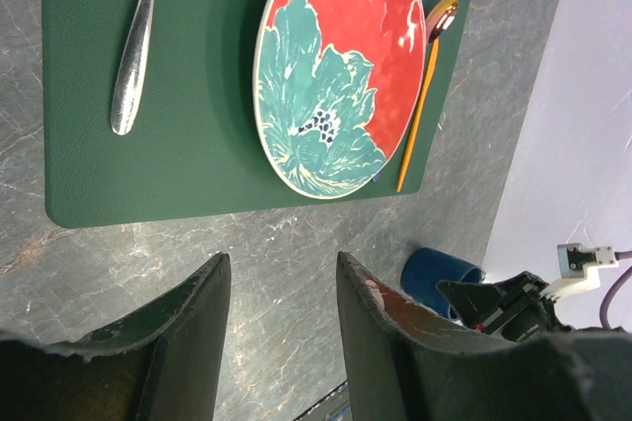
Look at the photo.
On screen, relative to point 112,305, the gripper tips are higher.
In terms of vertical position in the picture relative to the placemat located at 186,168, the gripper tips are further down.
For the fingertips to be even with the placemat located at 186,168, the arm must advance 0.118 m.
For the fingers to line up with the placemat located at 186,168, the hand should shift 0.070 m left.
